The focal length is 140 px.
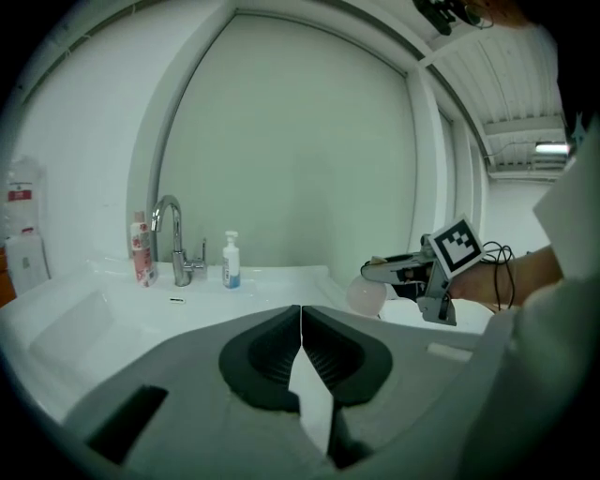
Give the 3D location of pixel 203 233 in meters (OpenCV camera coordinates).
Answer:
(-0.400, -0.021, 0.519)

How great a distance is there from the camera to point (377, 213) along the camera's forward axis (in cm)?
78.7

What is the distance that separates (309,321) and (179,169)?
0.710m

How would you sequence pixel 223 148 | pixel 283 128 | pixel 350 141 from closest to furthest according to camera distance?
pixel 223 148
pixel 283 128
pixel 350 141

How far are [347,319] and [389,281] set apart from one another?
0.157 m

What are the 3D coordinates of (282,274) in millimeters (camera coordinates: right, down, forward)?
(-65, 126, 492)

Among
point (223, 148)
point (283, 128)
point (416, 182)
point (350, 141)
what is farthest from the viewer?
point (416, 182)

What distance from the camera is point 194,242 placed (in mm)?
510

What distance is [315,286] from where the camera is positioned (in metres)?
0.498

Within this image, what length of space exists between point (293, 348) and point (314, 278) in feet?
1.475

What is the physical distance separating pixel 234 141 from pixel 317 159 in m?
0.381

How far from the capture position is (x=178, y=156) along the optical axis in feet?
1.418

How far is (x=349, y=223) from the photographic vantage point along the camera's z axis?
2.396 feet

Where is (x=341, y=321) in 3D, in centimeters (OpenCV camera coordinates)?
(2.5, 5.1, 7.9)

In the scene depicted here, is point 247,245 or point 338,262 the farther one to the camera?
point 338,262

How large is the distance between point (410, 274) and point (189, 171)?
757 millimetres

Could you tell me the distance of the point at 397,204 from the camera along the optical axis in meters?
0.841

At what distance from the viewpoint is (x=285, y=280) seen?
490mm

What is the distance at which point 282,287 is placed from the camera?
0.461 meters

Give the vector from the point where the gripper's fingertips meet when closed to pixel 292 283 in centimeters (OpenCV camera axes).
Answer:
(-3.9, 10.7, 38.2)

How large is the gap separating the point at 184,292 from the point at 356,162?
0.928m

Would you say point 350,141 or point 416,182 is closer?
point 350,141

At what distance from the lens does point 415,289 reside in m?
0.189

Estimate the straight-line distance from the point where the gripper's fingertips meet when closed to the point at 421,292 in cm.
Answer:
19.9

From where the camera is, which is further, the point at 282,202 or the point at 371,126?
the point at 371,126

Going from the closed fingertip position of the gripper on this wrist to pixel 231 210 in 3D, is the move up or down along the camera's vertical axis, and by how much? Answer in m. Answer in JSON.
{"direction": "up", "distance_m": 0.171}

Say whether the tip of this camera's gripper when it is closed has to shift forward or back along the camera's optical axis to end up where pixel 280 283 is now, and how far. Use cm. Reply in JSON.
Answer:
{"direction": "forward", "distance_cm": 37.0}
